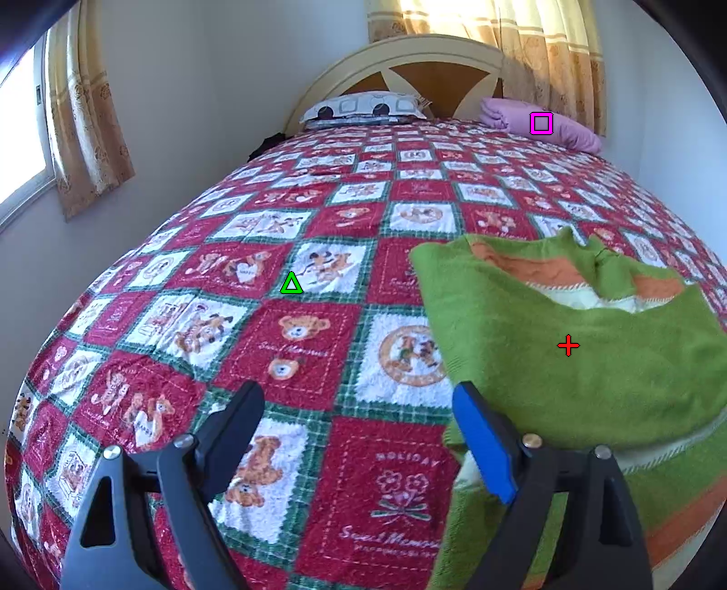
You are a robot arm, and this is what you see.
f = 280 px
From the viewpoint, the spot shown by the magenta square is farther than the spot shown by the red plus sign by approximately 0.63 meters.
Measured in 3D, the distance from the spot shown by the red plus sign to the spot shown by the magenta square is 1.21 meters.
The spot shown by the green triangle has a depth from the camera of 0.25 meters.
